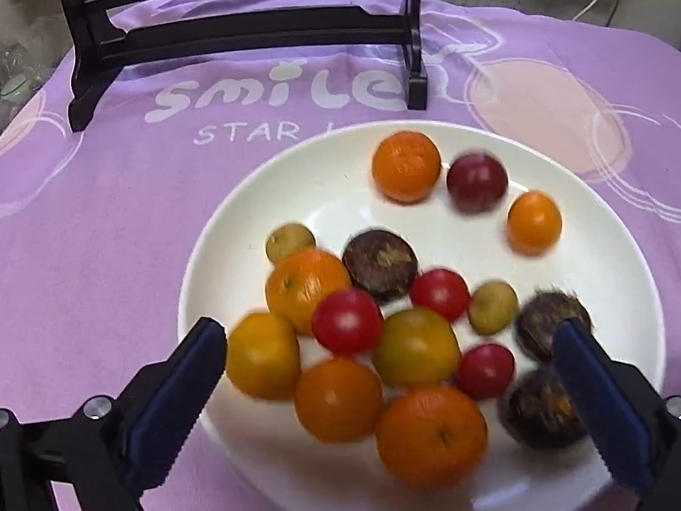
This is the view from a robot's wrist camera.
Side to side, the width of the dark red tomato at x=348, y=319 is about 1.2in.
Ranking the purple cloth and the white plate at x=340, y=491 by depth, the farther comes out as the purple cloth.
The distance from the camera to the dark red tomato at x=348, y=319 is 6.2in.
